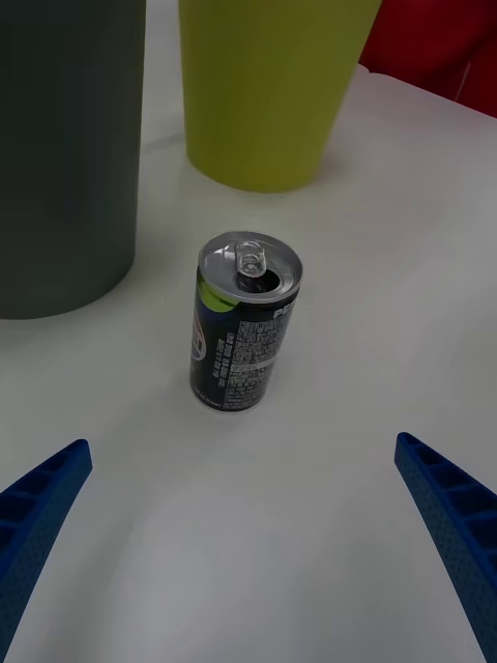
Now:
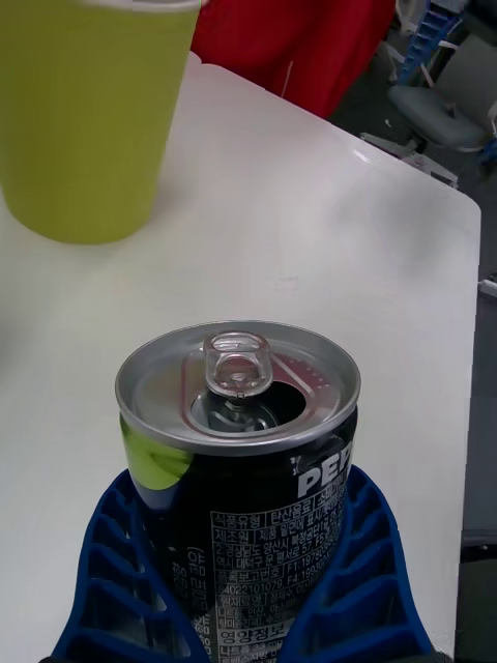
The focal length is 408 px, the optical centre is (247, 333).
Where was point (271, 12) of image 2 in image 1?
[454, 14]
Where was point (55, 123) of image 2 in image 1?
[260, 40]
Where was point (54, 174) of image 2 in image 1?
[247, 101]
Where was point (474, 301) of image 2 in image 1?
out of view
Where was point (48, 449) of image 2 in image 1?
hidden
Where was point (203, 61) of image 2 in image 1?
[374, 71]
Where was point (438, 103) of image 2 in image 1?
out of view
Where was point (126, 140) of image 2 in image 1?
[321, 63]
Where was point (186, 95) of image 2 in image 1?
[358, 92]
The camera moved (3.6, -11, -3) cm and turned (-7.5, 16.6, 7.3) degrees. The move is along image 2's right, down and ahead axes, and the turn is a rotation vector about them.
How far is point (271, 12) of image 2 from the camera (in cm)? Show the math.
Match in image 1: (454, 14)
Lens distortion: small
With the camera's turn undone = (454, 14) rotated by (7.5, -16.6, -7.3) degrees = (292, -65)
Parallax in y = -65 − 12 = -77 px
Pixels from centre = -65 − 333 = -398 px
Depth = (focal length × move down − pixels from centre × move ahead) ÷ parallax = (408 × (-11) − (-398) × (-3)) ÷ (-77) = (-4488 − 1194) ÷ (-77) = -5682 ÷ (-77) = 73.8 cm
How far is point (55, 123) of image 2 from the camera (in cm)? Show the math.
Match in image 1: (260, 40)
Lens distortion: small
With the camera's turn undone = (260, 40) rotated by (7.5, -16.6, -7.3) degrees = (85, -59)
Parallax in y = -59 − 123 = -182 px
Pixels from centre = -59 − 333 = -392 px
Depth = (focal length × move down − pixels from centre × move ahead) ÷ parallax = (408 × (-11) − (-392) × (-3)) ÷ (-182) = (-4488 − 1176) ÷ (-182) = -5664 ÷ (-182) = 31.1 cm
